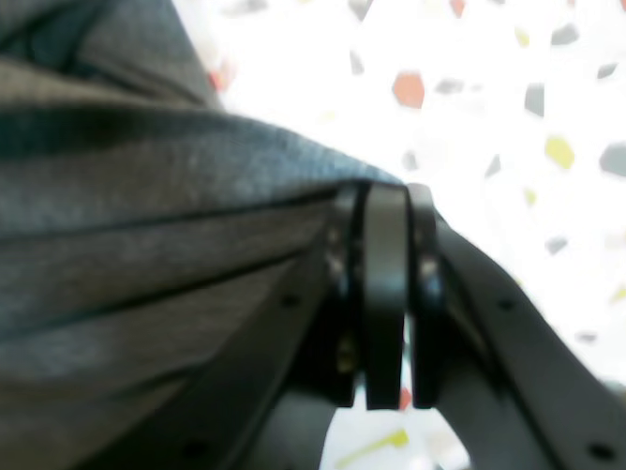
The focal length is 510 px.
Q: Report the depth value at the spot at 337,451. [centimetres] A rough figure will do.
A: approximately 18 centimetres
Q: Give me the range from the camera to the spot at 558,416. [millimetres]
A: approximately 57 millimetres
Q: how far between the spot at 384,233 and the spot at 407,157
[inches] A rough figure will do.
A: approximately 4 inches
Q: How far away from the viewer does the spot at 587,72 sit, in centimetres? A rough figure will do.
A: approximately 18 centimetres
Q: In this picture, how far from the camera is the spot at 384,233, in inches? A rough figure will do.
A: approximately 4 inches
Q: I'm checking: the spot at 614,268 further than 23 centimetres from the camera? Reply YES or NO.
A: NO
